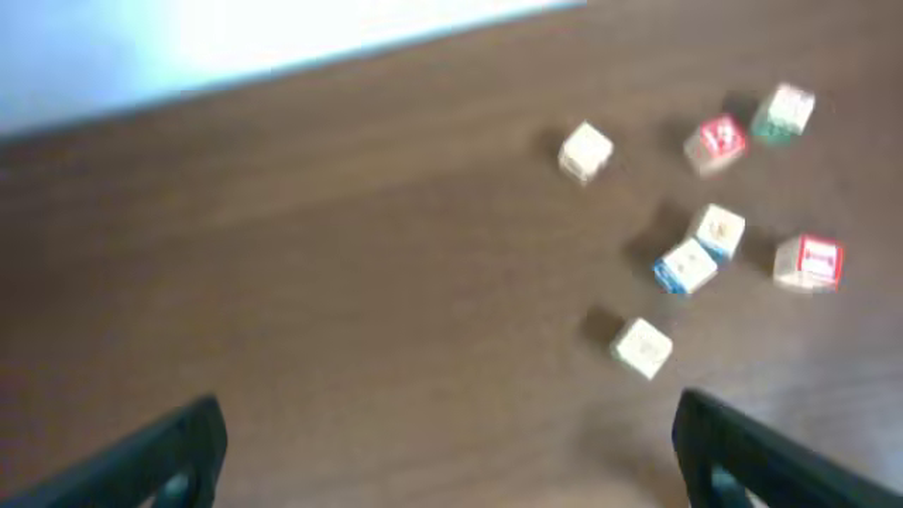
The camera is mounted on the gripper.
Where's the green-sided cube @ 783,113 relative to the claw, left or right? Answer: right
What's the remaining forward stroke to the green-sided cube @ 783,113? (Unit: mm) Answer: 318
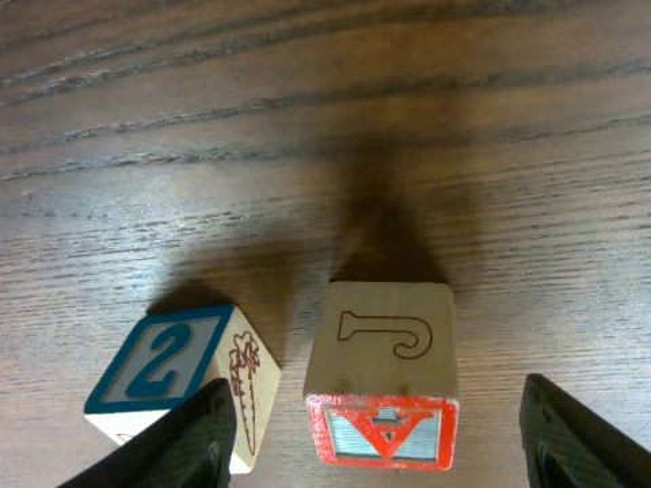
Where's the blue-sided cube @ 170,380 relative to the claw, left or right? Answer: left
